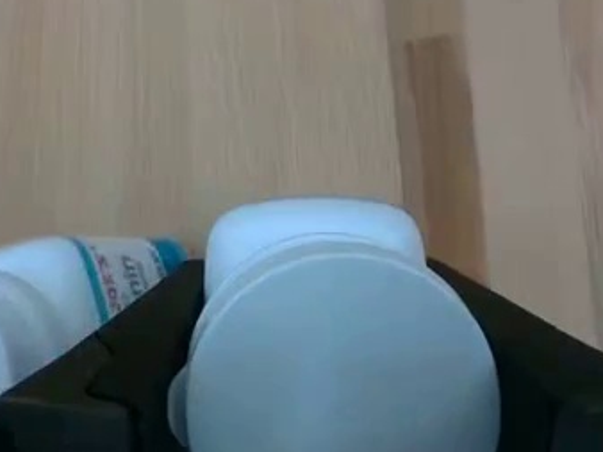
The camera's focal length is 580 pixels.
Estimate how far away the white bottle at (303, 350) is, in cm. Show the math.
Actual span: about 3.7 cm
Edge pixels: (191, 350), (489, 350)
Apparent span = 489 - 191 = 298 px
Depth = focal length * actual span / apparent span = 580 * 3.7 / 298 = 7.2 cm
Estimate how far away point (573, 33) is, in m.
0.279
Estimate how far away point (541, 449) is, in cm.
6.4
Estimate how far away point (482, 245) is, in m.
0.284
